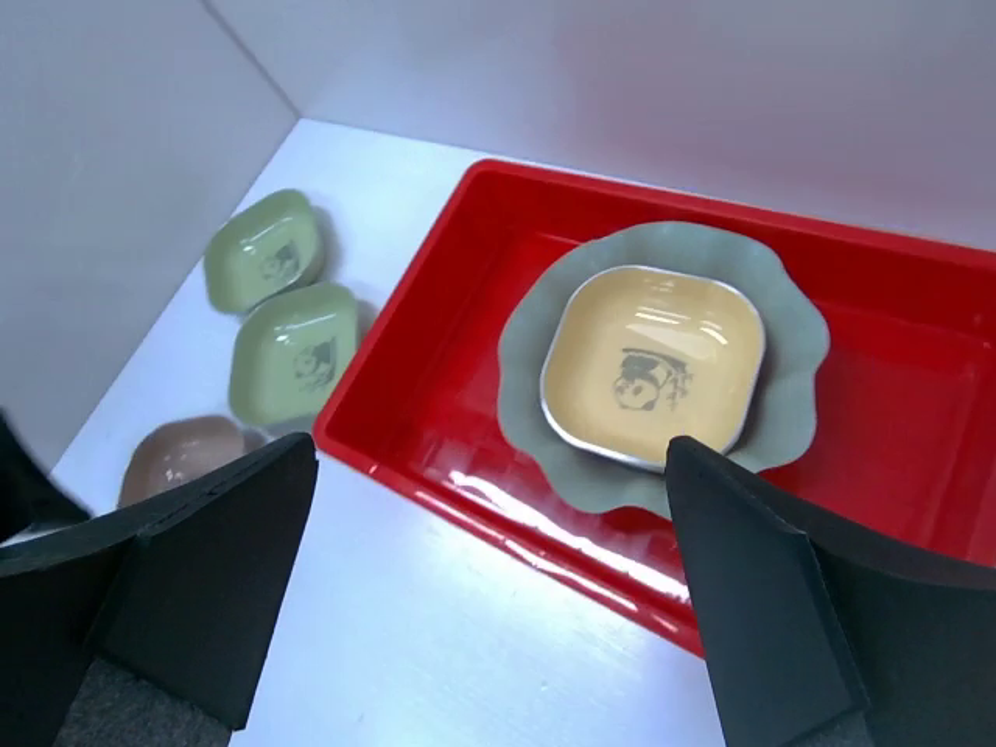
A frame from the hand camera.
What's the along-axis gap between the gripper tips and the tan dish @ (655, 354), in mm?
221
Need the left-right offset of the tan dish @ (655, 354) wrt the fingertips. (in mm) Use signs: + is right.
+112
